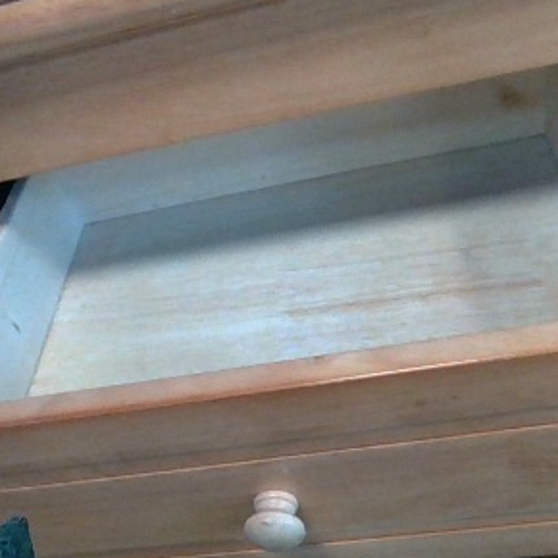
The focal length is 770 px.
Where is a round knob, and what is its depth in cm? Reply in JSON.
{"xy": [276, 530], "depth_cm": 30.6}
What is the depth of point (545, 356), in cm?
24.8
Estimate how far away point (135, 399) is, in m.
0.278
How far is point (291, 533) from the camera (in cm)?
30.8
